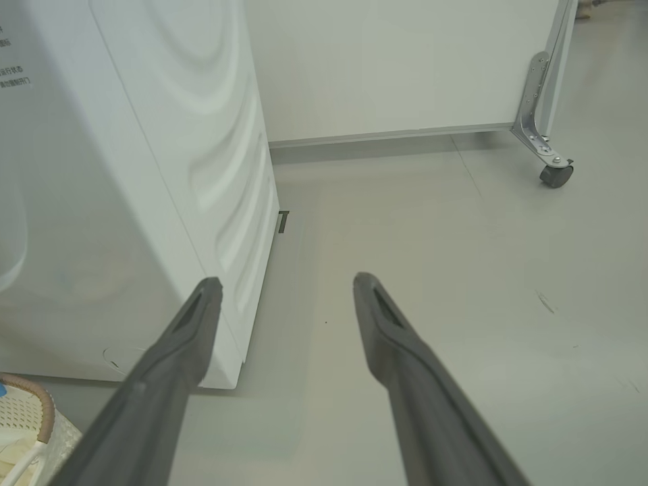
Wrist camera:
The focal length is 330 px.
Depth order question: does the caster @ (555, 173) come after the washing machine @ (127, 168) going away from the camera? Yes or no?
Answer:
yes
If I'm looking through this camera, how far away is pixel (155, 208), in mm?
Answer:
260
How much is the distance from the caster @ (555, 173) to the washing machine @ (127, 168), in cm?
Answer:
82.2
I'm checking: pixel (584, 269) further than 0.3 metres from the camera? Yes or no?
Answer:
yes
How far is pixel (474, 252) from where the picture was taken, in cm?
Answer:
64.7
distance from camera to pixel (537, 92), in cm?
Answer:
80.8
